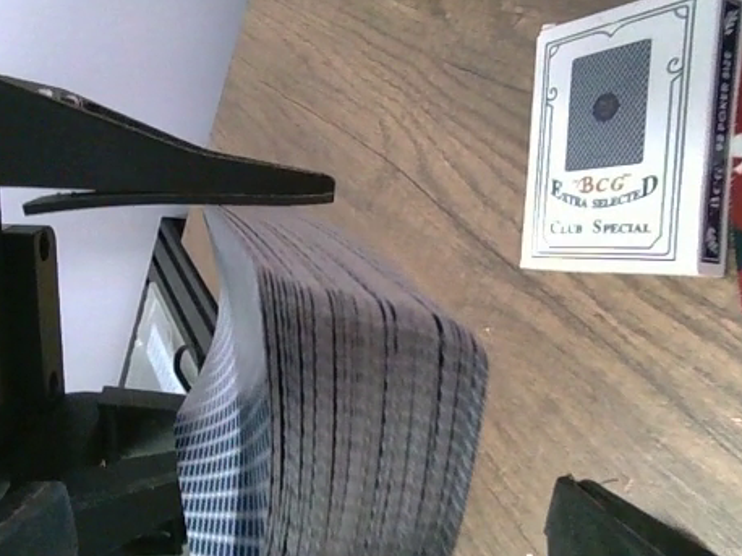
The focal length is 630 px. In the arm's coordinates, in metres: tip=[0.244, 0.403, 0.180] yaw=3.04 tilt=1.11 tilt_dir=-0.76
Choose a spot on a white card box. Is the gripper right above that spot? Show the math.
White card box: at (627, 143)
Spot straight below the gripper: (310, 516)
Gap right in the picture: about -0.028 m (measured in the arm's xy plane; from this camera angle, the point appears right of the landing spot)
Gap up in the picture: about 0.098 m
Picture right, in the arm's axes = (cos(yaw), sin(yaw)) = (cos(3.04), sin(3.04)) = (-0.995, 0.101)
Picture up, in the arm's axes = (-sin(yaw), cos(yaw)) = (-0.101, -0.995)
Move = gap right * picture right + gap up * picture up = -0.028 * (-0.995, 0.101) + 0.098 * (-0.101, -0.995) = (0.018, -0.100) m
New position = tip + move = (0.244, 0.403) + (0.018, -0.100) = (0.262, 0.303) m
Length of the move = sqrt(0.018^2 + (-0.100)^2) = 0.102 m
Lined up (within 0.02 m)? 0.102 >= 0.02, so no
